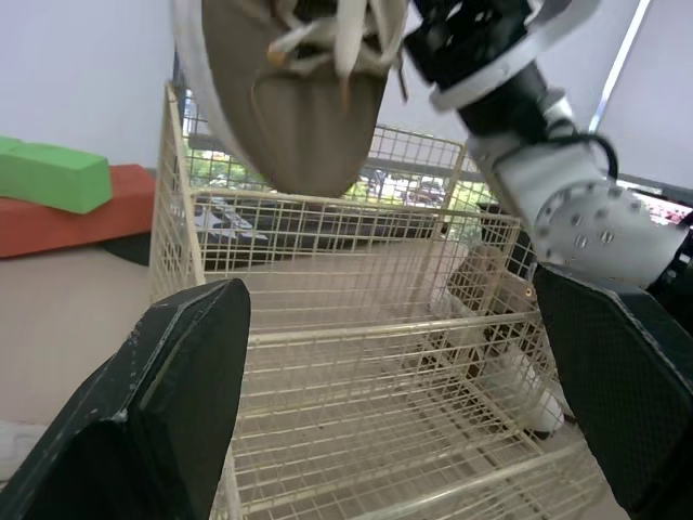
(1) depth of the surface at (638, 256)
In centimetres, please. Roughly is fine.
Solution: 19
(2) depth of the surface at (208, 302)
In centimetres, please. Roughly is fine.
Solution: 8
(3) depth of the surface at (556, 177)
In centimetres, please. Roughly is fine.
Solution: 22
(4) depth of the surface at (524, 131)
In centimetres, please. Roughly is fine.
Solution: 22
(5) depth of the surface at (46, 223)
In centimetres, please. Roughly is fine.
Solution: 41
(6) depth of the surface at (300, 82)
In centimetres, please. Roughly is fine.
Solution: 18
